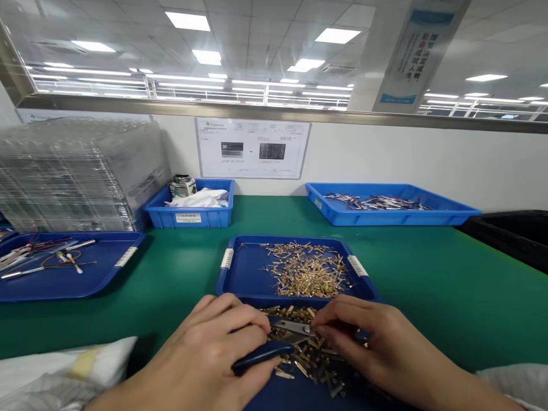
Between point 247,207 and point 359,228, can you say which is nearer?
point 359,228

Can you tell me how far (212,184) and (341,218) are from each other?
0.388 m

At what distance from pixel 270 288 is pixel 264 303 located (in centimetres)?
3.5

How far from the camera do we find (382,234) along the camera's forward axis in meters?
0.480

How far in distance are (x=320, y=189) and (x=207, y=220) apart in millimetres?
406

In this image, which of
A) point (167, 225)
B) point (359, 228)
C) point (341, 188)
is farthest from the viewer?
point (341, 188)

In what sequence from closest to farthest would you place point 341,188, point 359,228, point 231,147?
point 359,228, point 231,147, point 341,188

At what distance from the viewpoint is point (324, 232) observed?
1.541 ft

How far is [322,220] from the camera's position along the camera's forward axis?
1.747ft

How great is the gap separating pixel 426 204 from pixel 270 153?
530 mm

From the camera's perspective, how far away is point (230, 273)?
313 millimetres

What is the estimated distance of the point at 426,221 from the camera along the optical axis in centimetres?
51.8

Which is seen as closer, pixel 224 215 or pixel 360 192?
pixel 224 215

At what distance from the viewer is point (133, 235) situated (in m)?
0.359

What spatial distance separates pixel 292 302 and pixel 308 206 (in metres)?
0.406

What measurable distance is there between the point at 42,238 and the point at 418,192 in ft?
3.163

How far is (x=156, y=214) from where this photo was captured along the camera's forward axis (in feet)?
1.301

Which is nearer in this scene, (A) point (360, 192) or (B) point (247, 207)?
(B) point (247, 207)

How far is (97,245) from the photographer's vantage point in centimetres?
34.3

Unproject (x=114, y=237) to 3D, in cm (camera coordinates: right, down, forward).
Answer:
(-30.0, 8.0, 35.9)

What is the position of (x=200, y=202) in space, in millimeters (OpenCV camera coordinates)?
(-169, -8, 451)

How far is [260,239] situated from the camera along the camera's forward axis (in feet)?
1.339

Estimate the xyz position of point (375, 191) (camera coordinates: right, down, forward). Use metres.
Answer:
(0.360, -0.068, 0.743)
